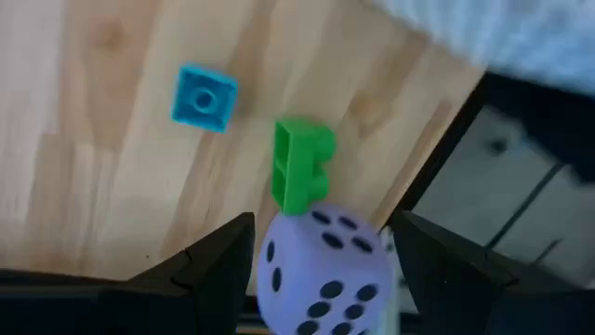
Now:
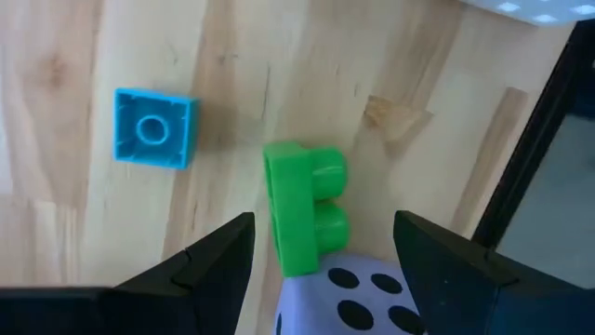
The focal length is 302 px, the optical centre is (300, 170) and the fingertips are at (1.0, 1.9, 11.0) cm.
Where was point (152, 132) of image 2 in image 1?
[203, 103]
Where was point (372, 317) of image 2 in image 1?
[341, 243]
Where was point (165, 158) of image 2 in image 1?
[210, 123]
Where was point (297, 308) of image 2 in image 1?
[294, 237]
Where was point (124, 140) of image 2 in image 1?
[181, 106]
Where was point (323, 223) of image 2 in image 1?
[313, 180]
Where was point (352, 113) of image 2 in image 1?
[343, 102]
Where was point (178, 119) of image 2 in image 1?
[224, 96]
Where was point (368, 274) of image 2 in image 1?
[337, 216]
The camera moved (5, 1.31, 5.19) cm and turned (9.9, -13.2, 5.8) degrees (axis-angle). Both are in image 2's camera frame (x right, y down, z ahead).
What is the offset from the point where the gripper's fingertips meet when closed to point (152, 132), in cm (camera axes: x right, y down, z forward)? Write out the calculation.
Same point in image 1: (203, 103)
Lens distortion: small
Corrected for the turn = (203, 103) rotated by (-9.9, 13.2, -5.8) degrees = (274, 164)
Parallax in x = 274 - 152 = 122 px
Pixels from centre = 274 - 300 = -26 px
Depth = (focal length * move right - pixels from centre * move ahead) / parallax = (302 * 5 - (-26) * 5.19) / 122 = (1510 - (-134.94)) / 122 = 1644.94 / 122 = 13.5 cm
Right of the camera = (x - centre x) * depth / focal length = (152 - 300) * 13.5 / 302 = -6.6 cm
Down from the camera = (y - centre y) * depth / focal length = (132 - 170) * 13.5 / 302 = -1.7 cm
Offset = (right, down, depth) - fingertips = (-6.6, -1.7, 13.5) - (1.0, 1.9, 11.0) = (-7.6, -3.6, 2.5) cm
Would closing now pinch that exact spot? no
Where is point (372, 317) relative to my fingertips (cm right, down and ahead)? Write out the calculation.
Same point in image 1: (341, 243)
Lens distortion: small
Corrected for the turn = (341, 243) rotated by (-9.9, 13.2, -5.8) degrees = (432, 299)
Parallax in x = 432 - 372 = 60 px
Pixels from centre = 432 - 300 = 132 px
Depth = (focal length * move right - pixels from centre * move ahead) / parallax = (302 * 5 - 132 * 5.19) / 60 = (1510 - 685.08) / 60 = 824.92 / 60 = 13.7 cm
Right of the camera = (x - centre x) * depth / focal length = (372 - 300) * 13.7 / 302 = 3.3 cm
Down from the camera = (y - centre y) * depth / focal length = (317 - 170) * 13.7 / 302 = 6.7 cm
Offset = (right, down, depth) - fingertips = (3.3, 6.7, 13.7) - (1.0, 1.9, 11.0) = (2.3, 4.8, 2.7) cm
Would closing now pinch that exact spot? no
